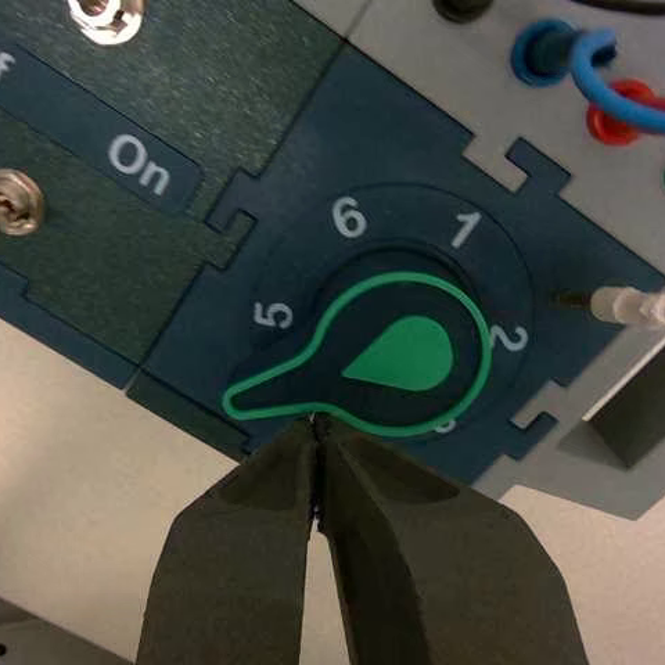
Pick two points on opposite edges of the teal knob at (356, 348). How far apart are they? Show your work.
Real size ≈ 4.9 cm
Edge pixels: (283, 340), (491, 364)
Apparent size = √((491 − 283)² + (364 − 340)²) = 209 px
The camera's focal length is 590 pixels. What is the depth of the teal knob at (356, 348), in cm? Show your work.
Distance from the camera = focal length × real size ÷ apparent size = 590 × 4.9 ÷ 209 = 13.8 cm
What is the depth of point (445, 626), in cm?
6.9
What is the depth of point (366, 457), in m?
0.108
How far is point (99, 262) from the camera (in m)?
0.155
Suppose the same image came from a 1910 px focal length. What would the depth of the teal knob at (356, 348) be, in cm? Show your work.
Distance from the camera = focal length × real size ÷ apparent size = 1910 × 4.9 ÷ 209 = 44.8 cm
